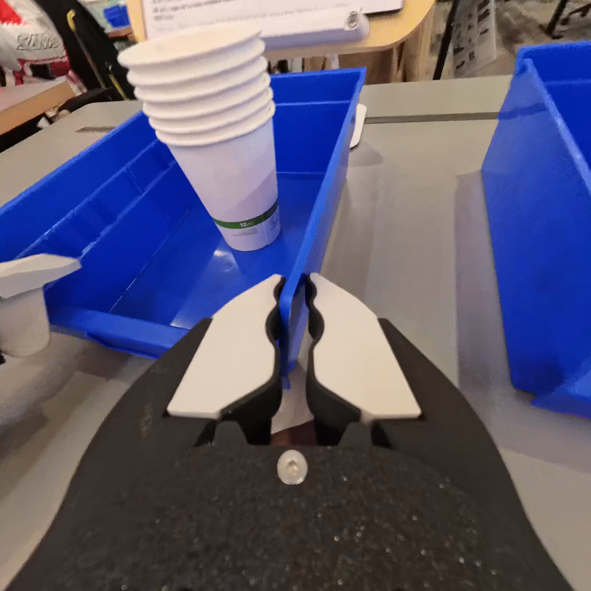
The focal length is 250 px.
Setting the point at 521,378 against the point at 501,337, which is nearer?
the point at 521,378

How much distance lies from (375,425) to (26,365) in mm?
293

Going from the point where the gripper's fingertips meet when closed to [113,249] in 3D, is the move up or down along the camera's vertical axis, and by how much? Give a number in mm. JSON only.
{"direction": "up", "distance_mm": 33}

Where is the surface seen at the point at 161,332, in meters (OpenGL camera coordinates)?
(-0.080, -0.022, -0.148)

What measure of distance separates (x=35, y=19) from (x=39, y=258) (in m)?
1.188

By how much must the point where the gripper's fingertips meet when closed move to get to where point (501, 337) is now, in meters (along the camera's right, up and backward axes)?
(0.147, -0.040, -0.033)

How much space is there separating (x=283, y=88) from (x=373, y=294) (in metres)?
0.237

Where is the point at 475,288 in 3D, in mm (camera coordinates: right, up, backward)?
(147, 6, -202)

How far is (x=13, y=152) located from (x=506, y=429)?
89.9 cm

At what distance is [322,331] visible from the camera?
8.9 cm

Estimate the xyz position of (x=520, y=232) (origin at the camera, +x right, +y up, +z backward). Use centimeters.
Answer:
(15.5, 4.3, -17.1)

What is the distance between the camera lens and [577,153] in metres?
0.123

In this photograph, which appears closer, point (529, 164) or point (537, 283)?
point (537, 283)

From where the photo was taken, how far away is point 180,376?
72 mm

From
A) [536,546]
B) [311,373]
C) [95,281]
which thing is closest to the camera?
[536,546]

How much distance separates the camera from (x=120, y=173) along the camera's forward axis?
231 mm

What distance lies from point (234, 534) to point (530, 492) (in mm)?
170

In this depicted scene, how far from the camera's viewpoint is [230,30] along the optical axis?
0.149 meters

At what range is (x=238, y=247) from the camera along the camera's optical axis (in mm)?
255

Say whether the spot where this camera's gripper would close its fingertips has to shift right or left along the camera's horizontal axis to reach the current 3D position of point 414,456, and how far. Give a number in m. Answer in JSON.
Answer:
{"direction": "right", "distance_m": 0.027}

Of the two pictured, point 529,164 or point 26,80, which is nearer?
point 529,164

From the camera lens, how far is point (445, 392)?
0.223 ft

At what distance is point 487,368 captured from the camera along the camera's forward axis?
16.6cm

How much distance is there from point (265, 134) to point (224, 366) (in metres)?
0.175

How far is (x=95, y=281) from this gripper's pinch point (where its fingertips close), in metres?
0.191

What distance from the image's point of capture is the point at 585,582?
0.358 ft

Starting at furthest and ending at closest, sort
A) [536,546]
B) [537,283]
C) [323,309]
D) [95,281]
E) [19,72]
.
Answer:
1. [19,72]
2. [95,281]
3. [537,283]
4. [323,309]
5. [536,546]
